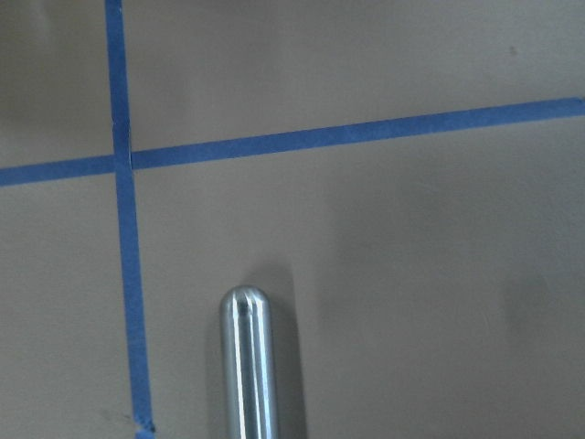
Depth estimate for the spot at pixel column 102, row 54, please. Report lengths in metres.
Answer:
Estimated at 0.230m.
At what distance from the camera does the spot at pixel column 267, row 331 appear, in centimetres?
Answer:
Estimated at 20.1cm.
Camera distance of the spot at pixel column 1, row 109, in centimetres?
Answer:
About 23.1cm.
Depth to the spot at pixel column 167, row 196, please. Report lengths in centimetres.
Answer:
It's 22.0cm away.
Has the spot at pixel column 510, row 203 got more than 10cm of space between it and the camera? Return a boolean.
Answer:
True
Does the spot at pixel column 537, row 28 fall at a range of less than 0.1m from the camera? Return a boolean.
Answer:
False
